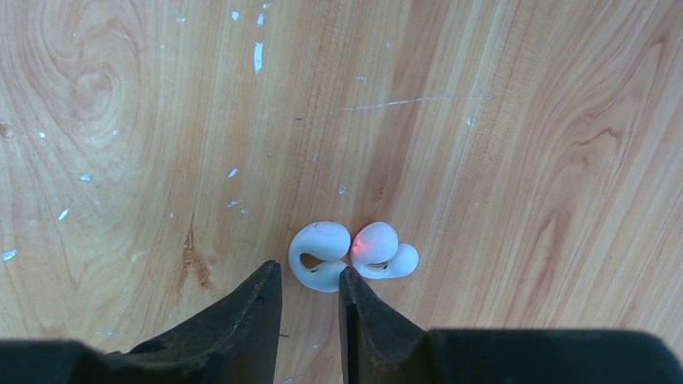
1. Am I right that the seated earbud at [321, 241] is wider than 1 centimetre? Reply YES or NO.
YES.
